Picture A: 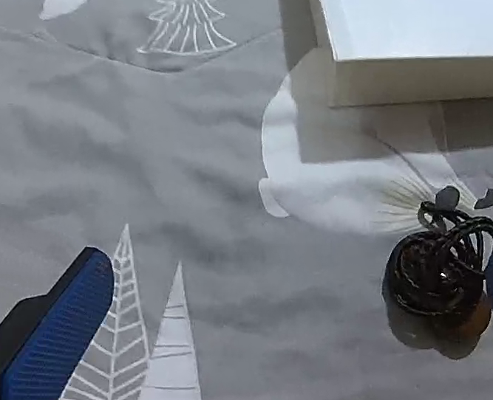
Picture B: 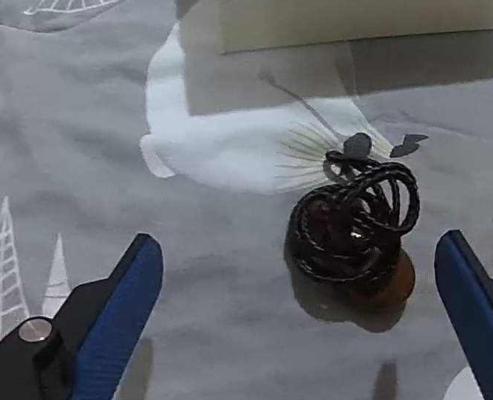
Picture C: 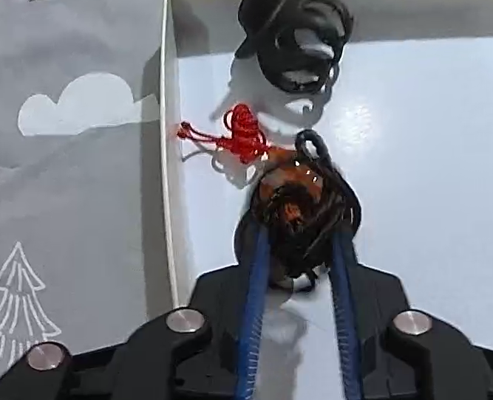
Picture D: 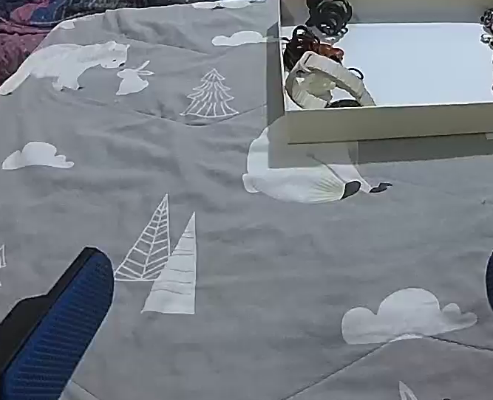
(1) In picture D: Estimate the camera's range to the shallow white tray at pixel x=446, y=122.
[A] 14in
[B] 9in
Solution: [A] 14in
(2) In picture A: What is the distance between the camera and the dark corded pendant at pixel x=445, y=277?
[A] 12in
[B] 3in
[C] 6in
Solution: [C] 6in
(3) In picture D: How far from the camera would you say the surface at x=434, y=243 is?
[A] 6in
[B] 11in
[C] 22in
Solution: [B] 11in
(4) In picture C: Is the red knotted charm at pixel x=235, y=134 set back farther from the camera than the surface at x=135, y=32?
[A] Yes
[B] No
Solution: [B] No
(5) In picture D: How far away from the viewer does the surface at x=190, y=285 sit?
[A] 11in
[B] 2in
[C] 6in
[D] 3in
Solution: [A] 11in
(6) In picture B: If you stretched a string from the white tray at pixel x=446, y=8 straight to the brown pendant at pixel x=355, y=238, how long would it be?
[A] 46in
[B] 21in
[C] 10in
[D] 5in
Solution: [D] 5in
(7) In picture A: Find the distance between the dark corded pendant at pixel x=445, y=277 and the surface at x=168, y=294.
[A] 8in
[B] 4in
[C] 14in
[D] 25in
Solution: [B] 4in
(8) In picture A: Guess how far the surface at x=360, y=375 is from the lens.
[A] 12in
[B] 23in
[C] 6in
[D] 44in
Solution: [C] 6in
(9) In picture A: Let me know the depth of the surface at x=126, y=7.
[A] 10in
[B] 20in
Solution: [A] 10in
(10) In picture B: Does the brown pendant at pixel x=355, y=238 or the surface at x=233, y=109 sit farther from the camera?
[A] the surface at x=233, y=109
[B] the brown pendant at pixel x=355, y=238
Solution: [A] the surface at x=233, y=109
